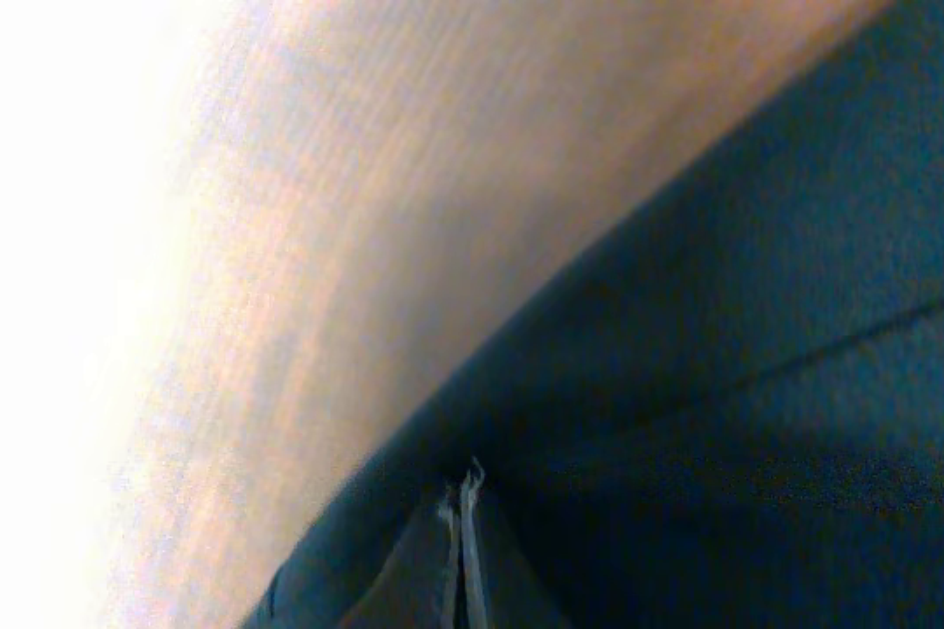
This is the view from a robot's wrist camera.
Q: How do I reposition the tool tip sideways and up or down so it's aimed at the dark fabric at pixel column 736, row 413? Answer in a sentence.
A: Pointing the fingers straight at the dark fabric at pixel column 736, row 413 calls for a shift of 4.2 centimetres right and 2.1 centimetres up.
